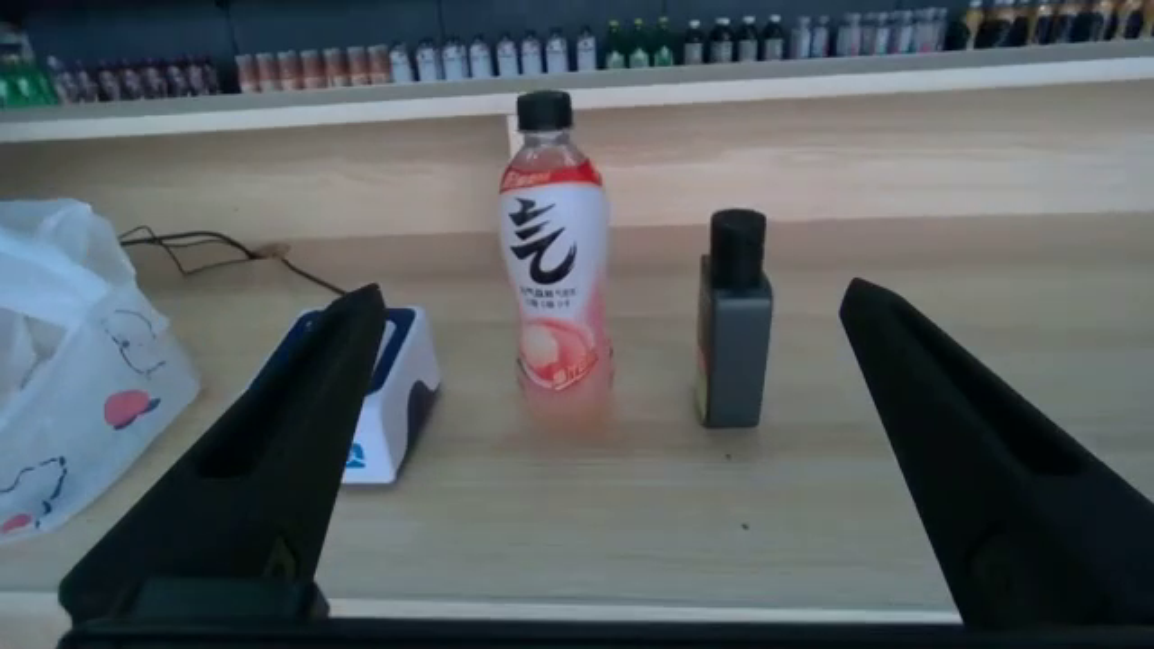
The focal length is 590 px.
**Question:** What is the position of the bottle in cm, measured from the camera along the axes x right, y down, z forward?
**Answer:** (-1.1, -6.1, 31.0)

